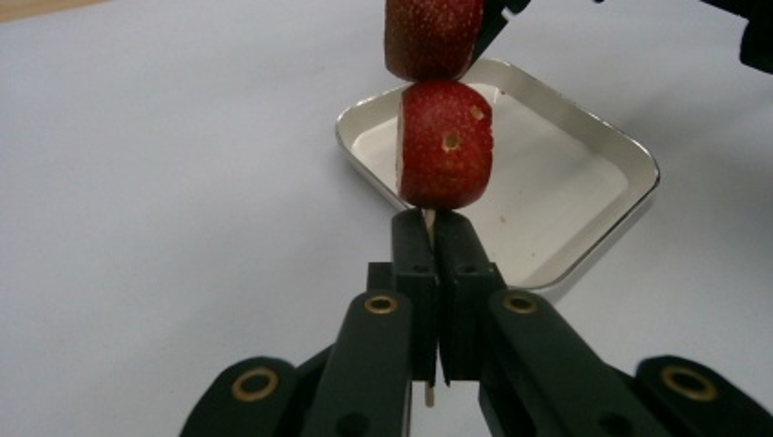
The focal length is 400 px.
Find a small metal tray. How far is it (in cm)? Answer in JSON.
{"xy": [575, 175], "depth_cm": 24.1}
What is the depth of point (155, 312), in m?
0.170
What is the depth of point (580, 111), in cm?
25.6
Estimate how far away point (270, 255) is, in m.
0.191
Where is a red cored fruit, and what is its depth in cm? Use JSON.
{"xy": [443, 115], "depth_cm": 8.8}
